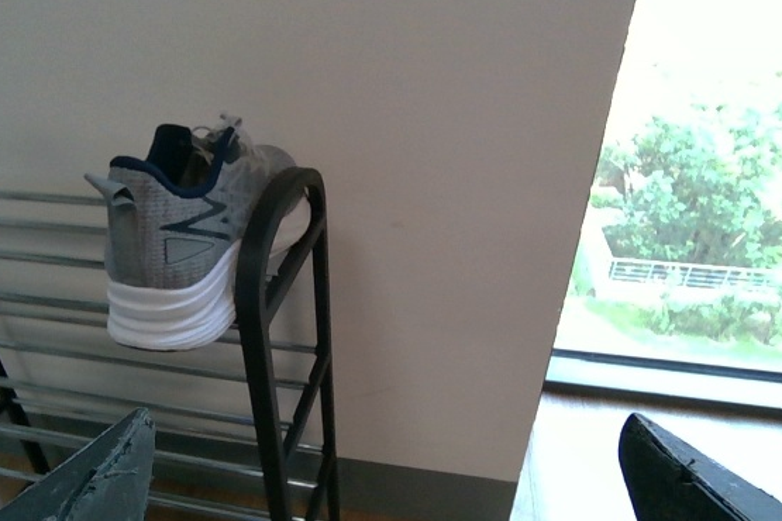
The gripper tips — how far from the grey knit sneaker in m? about 0.270 m
